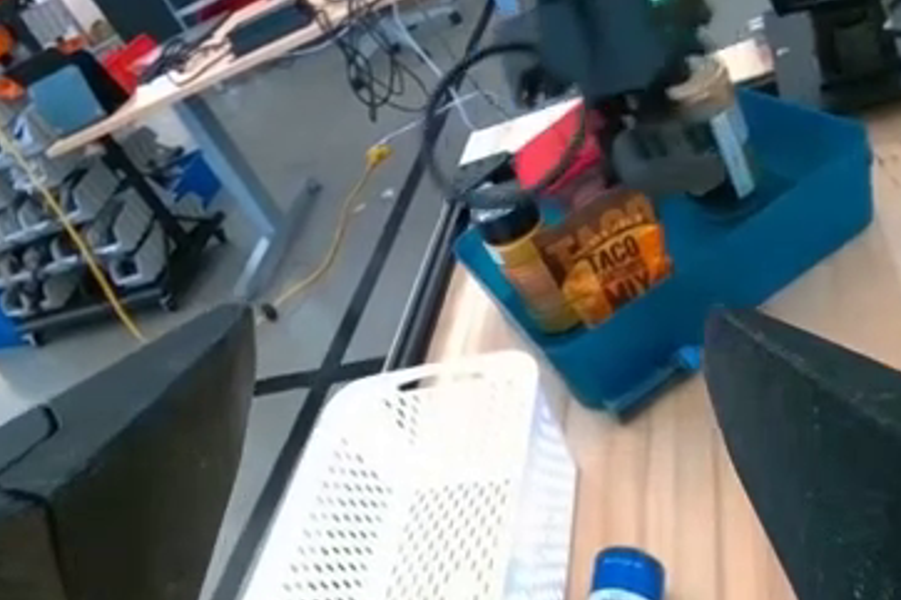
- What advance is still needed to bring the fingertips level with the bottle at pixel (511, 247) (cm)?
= 38.6
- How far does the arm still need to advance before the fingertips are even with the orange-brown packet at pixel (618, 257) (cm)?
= 37.3
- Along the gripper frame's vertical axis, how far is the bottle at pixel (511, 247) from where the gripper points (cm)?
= 14.8 down
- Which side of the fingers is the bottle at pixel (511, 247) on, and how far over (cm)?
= 5.2 right
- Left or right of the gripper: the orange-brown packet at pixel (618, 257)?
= right
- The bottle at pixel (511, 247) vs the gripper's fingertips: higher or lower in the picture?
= higher
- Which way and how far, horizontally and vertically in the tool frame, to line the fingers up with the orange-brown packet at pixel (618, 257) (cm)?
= 11.9 right, 14.9 down
